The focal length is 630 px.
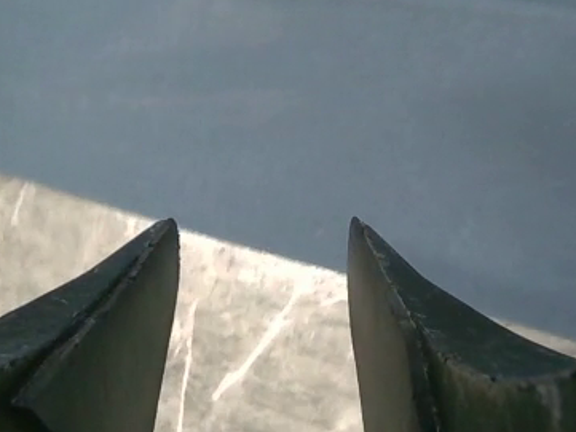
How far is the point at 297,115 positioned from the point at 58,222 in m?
0.148

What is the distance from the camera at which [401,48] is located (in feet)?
0.831

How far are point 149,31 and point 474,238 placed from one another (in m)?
0.177

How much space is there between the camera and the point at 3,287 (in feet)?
1.161

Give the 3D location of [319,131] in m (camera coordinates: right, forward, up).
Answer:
(0.014, 0.271, 0.037)

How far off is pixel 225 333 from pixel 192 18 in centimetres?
15.0

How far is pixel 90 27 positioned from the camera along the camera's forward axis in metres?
0.307

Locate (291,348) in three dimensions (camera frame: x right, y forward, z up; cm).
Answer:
(0.1, 29.3, -6.0)

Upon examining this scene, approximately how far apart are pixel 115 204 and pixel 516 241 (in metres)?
0.190

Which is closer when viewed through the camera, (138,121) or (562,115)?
(562,115)

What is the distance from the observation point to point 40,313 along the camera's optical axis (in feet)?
0.304

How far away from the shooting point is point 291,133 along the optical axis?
276 mm

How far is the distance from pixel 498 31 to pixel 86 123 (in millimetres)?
202

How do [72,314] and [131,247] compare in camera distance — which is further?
[131,247]

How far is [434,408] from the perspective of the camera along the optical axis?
0.208 feet

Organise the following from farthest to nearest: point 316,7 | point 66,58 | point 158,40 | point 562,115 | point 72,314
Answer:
point 66,58
point 158,40
point 316,7
point 562,115
point 72,314

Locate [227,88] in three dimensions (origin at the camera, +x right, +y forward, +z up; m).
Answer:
(-0.028, 0.285, 0.059)

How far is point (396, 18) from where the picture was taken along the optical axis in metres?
0.252

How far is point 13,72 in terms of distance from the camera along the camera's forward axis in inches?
12.96

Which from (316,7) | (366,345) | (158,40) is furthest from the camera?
(158,40)

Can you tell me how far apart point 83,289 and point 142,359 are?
0.021 metres

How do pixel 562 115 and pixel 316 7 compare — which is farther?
pixel 316 7

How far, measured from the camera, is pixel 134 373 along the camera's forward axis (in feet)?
0.363
